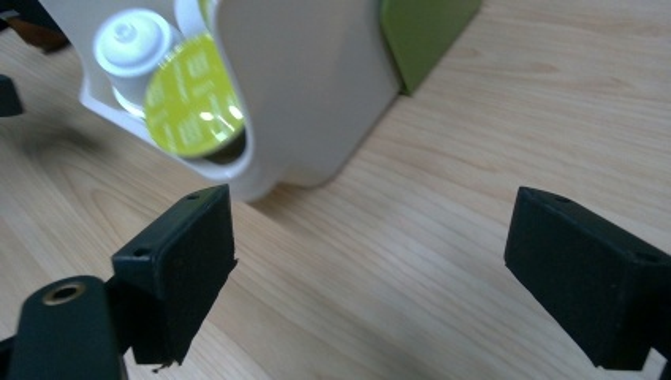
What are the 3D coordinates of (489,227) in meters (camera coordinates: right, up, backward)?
(0.072, -0.017, -0.159)

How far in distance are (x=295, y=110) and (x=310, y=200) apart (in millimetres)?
60

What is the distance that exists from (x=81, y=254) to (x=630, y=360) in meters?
0.23

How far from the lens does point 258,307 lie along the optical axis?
0.505 feet

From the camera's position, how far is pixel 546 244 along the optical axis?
0.07 meters

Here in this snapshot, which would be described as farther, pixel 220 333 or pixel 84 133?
pixel 84 133

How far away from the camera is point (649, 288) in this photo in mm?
57

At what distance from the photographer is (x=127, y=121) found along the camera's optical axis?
0.522ft

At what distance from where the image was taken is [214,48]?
0.13 meters

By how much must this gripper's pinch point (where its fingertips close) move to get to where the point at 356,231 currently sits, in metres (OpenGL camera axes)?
(0.002, -0.014, -0.057)

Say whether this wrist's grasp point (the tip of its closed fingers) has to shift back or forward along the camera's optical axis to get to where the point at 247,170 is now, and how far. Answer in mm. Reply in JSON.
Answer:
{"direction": "forward", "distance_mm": 19}

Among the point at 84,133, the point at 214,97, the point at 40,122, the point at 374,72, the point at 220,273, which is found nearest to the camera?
the point at 220,273

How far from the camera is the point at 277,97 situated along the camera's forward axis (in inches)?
5.05

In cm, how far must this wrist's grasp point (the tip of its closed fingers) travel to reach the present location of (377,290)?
5.5

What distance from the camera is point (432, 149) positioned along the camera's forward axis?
0.19m

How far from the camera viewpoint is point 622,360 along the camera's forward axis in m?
0.06

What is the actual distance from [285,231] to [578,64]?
208 millimetres

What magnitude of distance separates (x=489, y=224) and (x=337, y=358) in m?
0.09

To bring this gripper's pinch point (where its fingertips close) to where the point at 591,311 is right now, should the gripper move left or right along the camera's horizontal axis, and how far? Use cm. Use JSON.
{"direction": "right", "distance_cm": 4.0}

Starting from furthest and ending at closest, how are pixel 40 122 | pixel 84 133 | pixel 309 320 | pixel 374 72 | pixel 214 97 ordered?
pixel 40 122
pixel 84 133
pixel 374 72
pixel 309 320
pixel 214 97

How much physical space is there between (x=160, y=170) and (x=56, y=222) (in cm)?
6.8

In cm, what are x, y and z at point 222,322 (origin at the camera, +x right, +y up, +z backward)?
(-5.0, -5.9, -15.3)

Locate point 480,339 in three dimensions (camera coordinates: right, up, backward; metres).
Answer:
(0.056, -0.058, -0.132)

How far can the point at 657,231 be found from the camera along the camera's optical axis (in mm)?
145

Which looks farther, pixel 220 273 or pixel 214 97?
pixel 214 97

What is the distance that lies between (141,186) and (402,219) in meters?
0.16
